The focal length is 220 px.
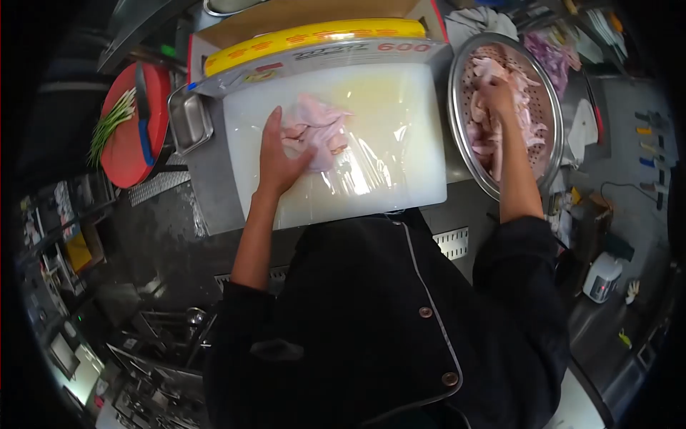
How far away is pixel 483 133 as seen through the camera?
0.43 meters

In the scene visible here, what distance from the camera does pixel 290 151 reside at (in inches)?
17.89

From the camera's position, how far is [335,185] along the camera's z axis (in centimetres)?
49.3

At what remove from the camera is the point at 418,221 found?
1.969 feet

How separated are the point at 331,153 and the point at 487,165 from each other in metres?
0.37

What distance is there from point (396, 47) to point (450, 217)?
1321 mm

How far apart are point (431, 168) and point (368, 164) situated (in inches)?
5.89

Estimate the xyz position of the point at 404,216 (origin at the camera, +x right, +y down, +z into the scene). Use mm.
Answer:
(145, 1, 561)

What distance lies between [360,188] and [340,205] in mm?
62

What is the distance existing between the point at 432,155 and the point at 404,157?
73 millimetres

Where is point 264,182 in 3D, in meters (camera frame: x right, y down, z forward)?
(-0.155, -0.062, 0.383)

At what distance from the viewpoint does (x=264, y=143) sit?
0.38 metres

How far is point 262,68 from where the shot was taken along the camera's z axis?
32.7 cm

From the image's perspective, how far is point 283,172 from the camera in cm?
37.7

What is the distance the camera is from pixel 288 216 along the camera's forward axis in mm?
504

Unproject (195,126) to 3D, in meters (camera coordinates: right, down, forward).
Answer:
(-0.398, -0.233, 0.435)

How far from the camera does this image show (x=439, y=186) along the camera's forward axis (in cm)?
49.8

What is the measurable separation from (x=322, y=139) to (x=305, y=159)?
0.06m
